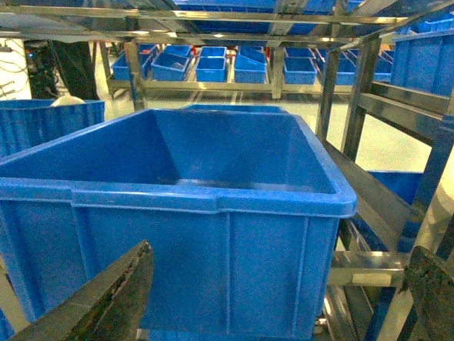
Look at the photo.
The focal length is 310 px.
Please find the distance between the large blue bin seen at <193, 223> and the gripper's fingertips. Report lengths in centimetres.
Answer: About 17.8 cm straight-line.
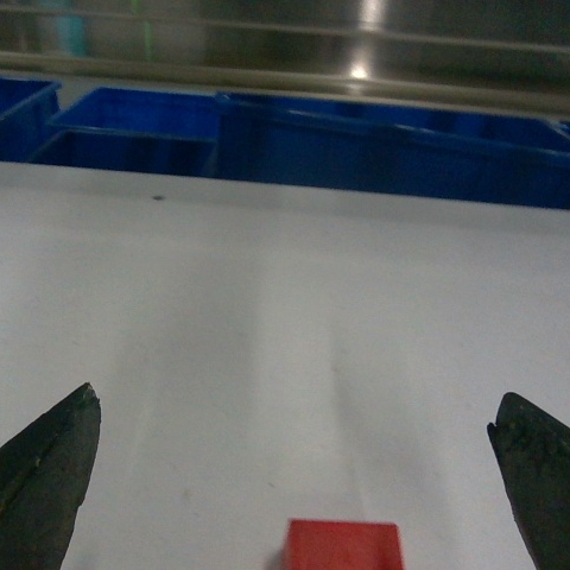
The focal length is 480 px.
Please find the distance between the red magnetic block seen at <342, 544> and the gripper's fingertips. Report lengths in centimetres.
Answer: About 6.4 cm straight-line.
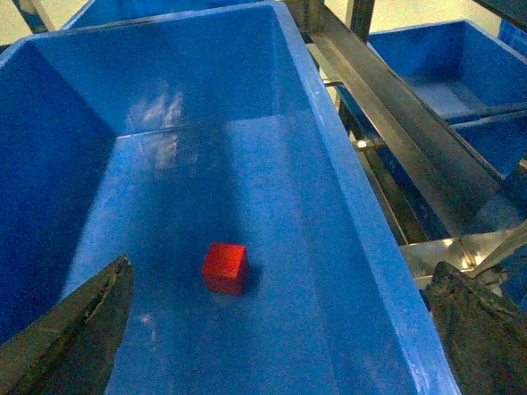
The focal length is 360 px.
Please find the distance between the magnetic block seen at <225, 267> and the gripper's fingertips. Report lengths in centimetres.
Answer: About 23.2 cm straight-line.
